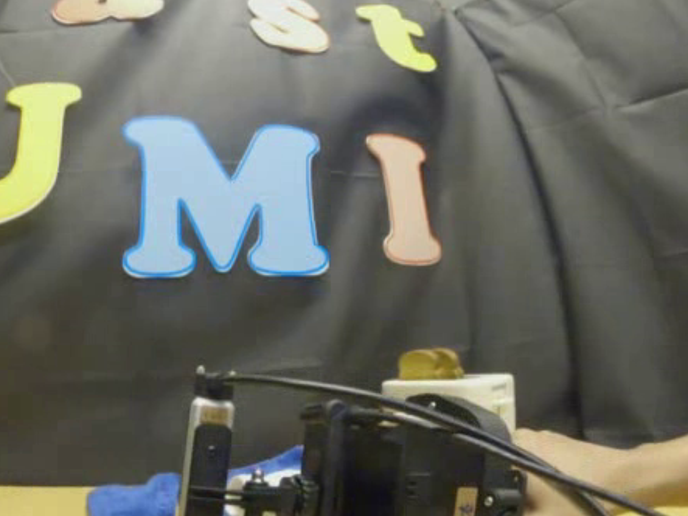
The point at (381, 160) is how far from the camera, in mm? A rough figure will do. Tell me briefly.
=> The point at (381, 160) is at a depth of 1041 millimetres.
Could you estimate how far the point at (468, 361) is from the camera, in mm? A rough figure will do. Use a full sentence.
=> In this image, the depth of the point at (468, 361) is roughly 1027 millimetres.
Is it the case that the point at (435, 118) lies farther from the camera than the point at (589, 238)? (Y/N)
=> Y
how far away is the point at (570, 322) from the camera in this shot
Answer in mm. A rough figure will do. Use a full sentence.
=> Looking through the camera, the point at (570, 322) is about 983 millimetres away.
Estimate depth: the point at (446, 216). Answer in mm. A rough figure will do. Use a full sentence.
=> In this image, the depth of the point at (446, 216) is roughly 1091 millimetres.
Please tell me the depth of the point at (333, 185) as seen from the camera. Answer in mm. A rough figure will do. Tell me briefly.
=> The depth at the point at (333, 185) is 968 millimetres.
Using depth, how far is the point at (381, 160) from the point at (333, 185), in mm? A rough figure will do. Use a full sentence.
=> The segment joining the point at (381, 160) and the point at (333, 185) has a length of 146 millimetres.
